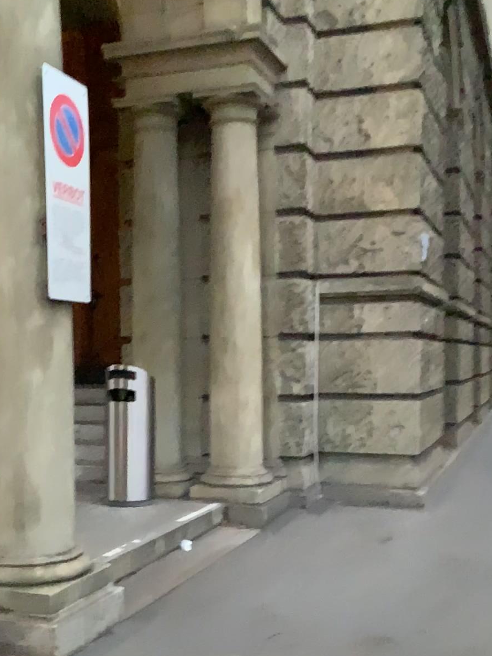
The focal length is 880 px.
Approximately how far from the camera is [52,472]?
387 centimetres

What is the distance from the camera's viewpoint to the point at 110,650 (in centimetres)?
375

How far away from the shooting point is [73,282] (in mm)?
3915

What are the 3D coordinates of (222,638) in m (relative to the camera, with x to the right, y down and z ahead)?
(-0.11, 1.42, 3.94)

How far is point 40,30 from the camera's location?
3.94 metres

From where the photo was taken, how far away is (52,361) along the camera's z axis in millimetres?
3874

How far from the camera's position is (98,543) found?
4.25 metres

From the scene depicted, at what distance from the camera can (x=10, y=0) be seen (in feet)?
12.8

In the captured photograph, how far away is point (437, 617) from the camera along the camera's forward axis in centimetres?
422

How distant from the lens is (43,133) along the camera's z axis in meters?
3.89
